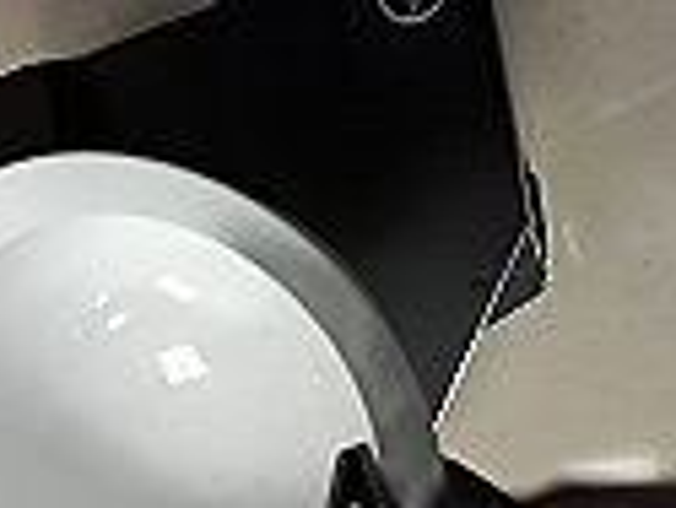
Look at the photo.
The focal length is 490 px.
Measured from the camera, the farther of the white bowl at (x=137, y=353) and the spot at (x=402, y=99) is the spot at (x=402, y=99).
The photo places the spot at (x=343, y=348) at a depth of 6 in.
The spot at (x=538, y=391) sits 28 in from the camera.
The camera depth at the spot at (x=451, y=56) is 15 in.
